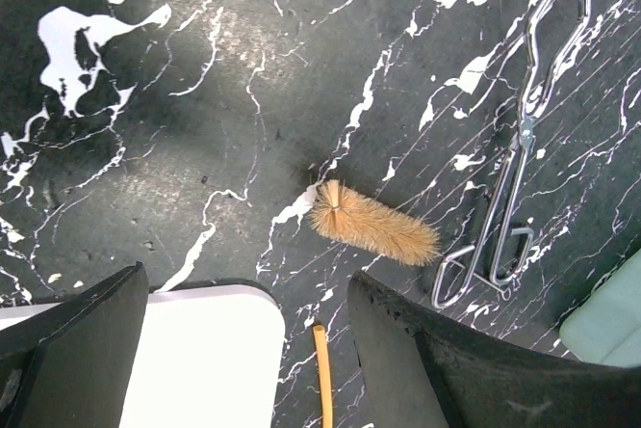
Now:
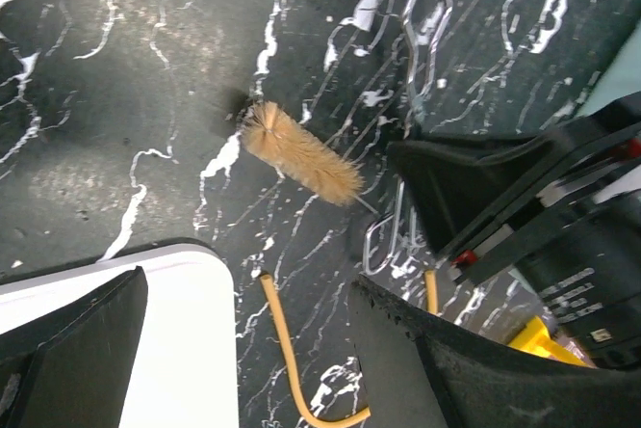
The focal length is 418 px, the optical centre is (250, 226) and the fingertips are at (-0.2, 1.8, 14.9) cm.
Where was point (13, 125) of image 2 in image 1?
[99, 153]
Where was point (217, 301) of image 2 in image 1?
[265, 345]
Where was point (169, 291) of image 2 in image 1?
[220, 330]
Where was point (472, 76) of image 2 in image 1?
[576, 149]
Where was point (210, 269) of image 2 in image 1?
[264, 312]
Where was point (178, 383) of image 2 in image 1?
[211, 419]
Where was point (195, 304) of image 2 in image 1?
[243, 345]
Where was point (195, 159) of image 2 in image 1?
[270, 204]
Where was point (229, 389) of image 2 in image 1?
out of view
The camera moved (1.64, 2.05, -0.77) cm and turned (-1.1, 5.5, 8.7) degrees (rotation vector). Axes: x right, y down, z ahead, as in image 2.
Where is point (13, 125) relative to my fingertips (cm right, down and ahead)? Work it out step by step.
In image 1: (99, 153)
Lens distortion: small
Without the rotation = (99, 153) rotated by (1.1, -5.5, -8.7) degrees = (41, 169)
Shift in y = 169 − 125 = 44 px
Pixels from centre = 169 − 226 = -57 px
Depth = (focal length × move down − pixels from centre × move ahead) ÷ shift = (418 × 2.05 − (-57) × (-0.77)) ÷ 44 = (856.9 − 43.89) ÷ 44 = 813.01 ÷ 44 = 18.5 cm
Right of the camera = (x − centre x) × depth ÷ focal length = (13 − 250) × 18.5 ÷ 418 = -10.5 cm
Down from the camera = (y − centre y) × depth ÷ focal length = (125 − 226) × 18.5 ÷ 418 = -4.5 cm
Offset = (right, down, depth) − fingertips = (-10.5, -4.5, 18.5) − (-0.2, 1.8, 14.9) = (-10.3, -6.3, 3.6) cm
Between the fingers? no
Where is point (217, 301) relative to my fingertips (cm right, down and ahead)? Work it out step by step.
In image 1: (265, 345)
Lens distortion: small
Without the rotation = (265, 345) rotated by (1.1, -5.5, -8.7) degrees = (242, 336)
Shift in y = 336 − 301 = 35 px
Pixels from centre = 336 − 226 = 110 px
Depth = (focal length × move down − pixels from centre × move ahead) ÷ shift = (418 × 2.05 − 110 × (-0.77)) ÷ 35 = (856.9 − (-84.7)) ÷ 35 = 941.6 ÷ 35 = 26.9 cm
Right of the camera = (x − centre x) × depth ÷ focal length = (217 − 250) × 26.9 ÷ 418 = -2.1 cm
Down from the camera = (y − centre y) × depth ÷ focal length = (301 − 226) × 26.9 ÷ 418 = 4.8 cm
Offset = (right, down, depth) − fingertips = (-2.1, 4.8, 26.9) − (-0.2, 1.8, 14.9) = (-1.9, 3.0, 12.0) cm
Between the fingers? no
